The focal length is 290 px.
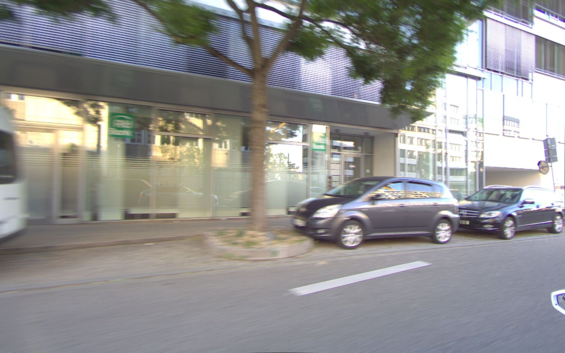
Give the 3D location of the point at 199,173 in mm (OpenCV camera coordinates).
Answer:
(-2875, -176, 9732)

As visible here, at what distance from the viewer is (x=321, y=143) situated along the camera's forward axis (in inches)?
451

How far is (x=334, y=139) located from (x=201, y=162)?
338 inches

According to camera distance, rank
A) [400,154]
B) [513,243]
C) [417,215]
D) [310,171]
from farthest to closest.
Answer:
1. [400,154]
2. [310,171]
3. [513,243]
4. [417,215]

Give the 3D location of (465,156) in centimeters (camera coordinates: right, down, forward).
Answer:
(915, -106, 1468)

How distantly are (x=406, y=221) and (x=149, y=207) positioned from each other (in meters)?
7.38

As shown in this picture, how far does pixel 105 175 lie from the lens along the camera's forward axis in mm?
8657

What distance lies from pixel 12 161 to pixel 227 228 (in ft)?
13.6

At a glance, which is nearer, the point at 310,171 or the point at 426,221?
the point at 426,221

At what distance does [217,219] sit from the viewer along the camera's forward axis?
9.67 meters

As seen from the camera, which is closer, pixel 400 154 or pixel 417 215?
pixel 417 215

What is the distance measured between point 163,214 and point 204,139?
2.93 meters

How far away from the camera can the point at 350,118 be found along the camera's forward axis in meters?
11.4

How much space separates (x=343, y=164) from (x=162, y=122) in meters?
9.83

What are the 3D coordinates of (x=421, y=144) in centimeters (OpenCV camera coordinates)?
(675, -163, 1433)

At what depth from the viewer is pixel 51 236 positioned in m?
6.50

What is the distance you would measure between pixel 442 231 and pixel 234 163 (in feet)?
22.2

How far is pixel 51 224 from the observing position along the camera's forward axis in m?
7.92

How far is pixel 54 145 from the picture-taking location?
26.4ft

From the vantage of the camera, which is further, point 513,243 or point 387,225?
point 513,243

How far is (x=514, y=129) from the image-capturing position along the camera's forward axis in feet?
53.9

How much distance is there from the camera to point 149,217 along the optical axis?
8.96 m

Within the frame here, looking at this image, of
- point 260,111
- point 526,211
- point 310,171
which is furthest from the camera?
point 310,171
